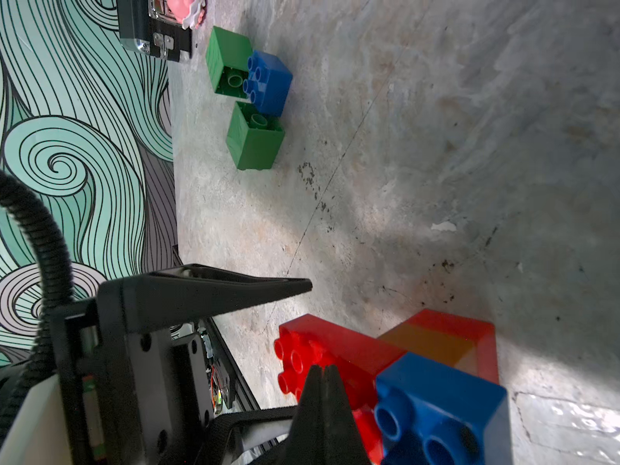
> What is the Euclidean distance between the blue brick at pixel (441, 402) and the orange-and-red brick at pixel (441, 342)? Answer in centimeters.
3.7 cm
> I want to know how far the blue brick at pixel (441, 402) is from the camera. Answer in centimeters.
6.8 cm
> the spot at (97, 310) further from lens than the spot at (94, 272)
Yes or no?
No
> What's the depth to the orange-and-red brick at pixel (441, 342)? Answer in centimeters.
10.1 cm
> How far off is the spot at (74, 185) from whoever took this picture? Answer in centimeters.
52.6 cm
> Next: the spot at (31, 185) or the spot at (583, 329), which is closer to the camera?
The spot at (583, 329)
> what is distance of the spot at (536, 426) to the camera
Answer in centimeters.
10.0 cm
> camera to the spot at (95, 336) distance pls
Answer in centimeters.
10.4 cm
